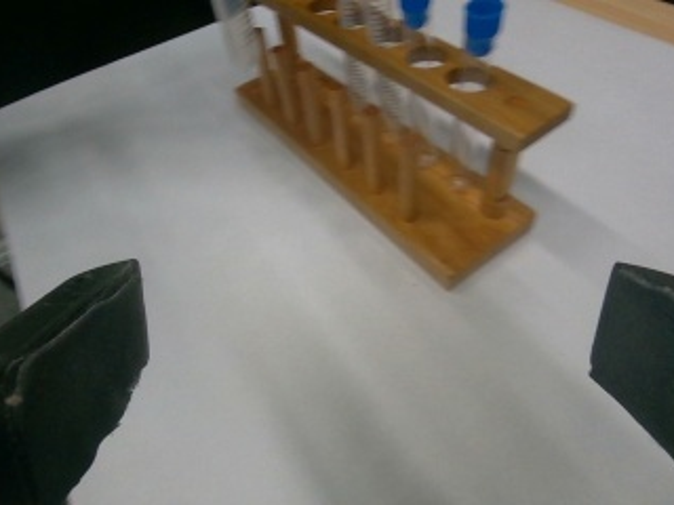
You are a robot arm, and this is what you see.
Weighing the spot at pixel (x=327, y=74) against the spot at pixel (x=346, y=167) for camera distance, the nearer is the spot at pixel (x=346, y=167).
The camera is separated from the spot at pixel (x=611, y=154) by 30.1 cm.
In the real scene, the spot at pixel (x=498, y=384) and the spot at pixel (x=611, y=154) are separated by 18.2 cm, point to point.
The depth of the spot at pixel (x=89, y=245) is 29.8 cm.
